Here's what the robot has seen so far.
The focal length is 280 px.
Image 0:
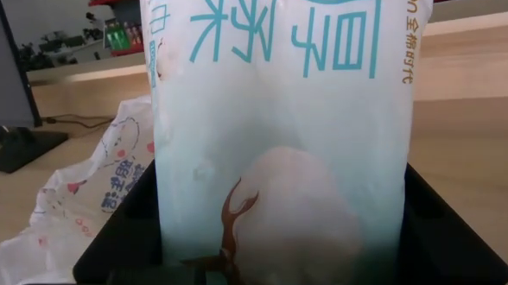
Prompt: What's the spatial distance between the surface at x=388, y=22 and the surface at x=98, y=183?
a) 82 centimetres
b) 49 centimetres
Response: b

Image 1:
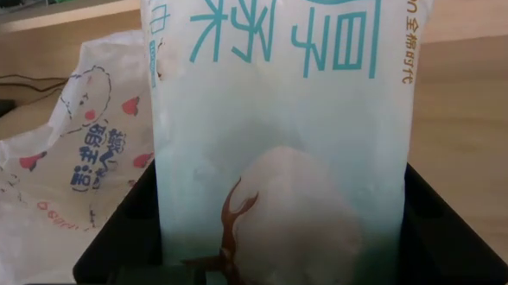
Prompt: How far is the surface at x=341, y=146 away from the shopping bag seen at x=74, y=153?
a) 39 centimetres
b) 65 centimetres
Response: a

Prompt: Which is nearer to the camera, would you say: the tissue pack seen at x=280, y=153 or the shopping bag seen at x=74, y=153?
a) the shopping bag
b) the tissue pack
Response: b

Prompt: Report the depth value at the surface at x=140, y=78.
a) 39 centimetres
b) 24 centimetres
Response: a

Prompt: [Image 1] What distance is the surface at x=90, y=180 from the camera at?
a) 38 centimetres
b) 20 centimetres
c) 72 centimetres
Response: a

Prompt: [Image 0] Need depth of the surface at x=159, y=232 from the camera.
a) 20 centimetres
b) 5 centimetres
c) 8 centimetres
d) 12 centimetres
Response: c

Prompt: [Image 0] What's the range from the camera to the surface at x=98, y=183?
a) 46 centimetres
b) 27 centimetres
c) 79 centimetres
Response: a

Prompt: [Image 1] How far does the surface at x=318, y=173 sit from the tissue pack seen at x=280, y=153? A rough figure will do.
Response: 1 centimetre

